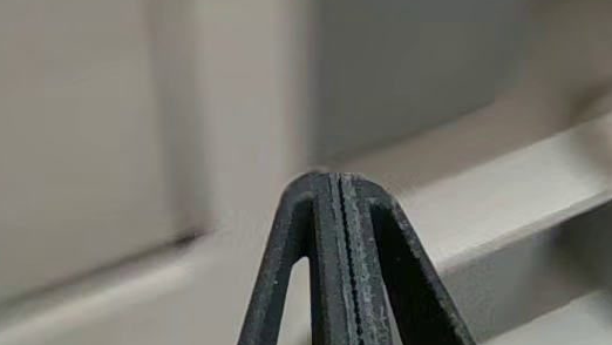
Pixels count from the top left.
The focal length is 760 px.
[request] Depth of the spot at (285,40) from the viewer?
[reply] I'd say 0.31 meters.
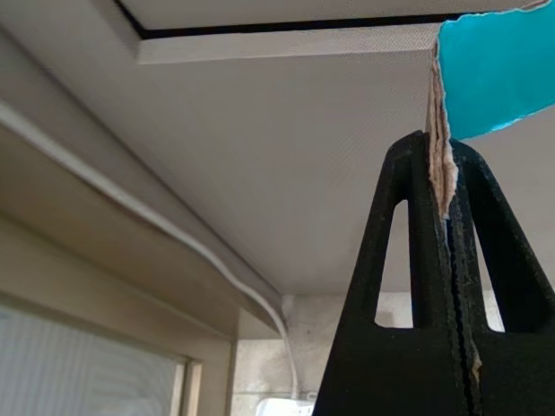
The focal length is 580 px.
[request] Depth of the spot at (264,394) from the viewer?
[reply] I'd say 0.81 meters.
